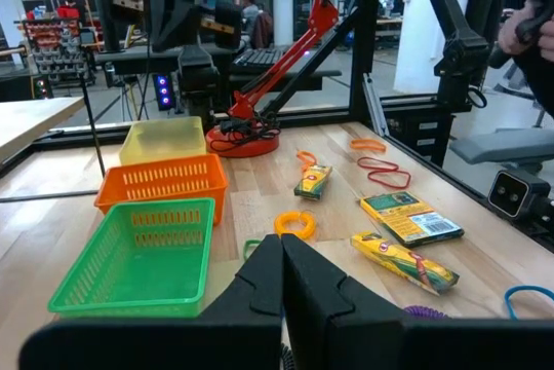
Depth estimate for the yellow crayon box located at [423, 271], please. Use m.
0.295 meters
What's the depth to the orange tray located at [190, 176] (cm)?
48.0 centimeters
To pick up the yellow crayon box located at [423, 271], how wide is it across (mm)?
26 millimeters
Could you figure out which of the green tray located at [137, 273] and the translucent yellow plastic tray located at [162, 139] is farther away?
The translucent yellow plastic tray
